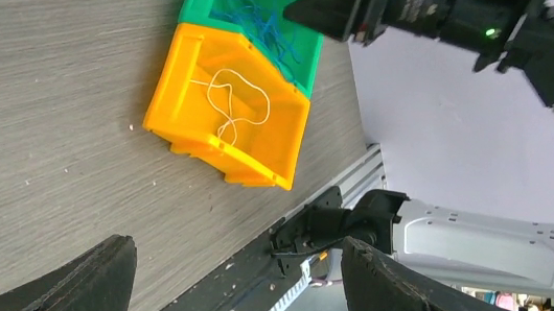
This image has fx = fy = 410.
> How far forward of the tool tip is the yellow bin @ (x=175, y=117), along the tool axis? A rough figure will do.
9 inches
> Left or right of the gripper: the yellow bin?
left
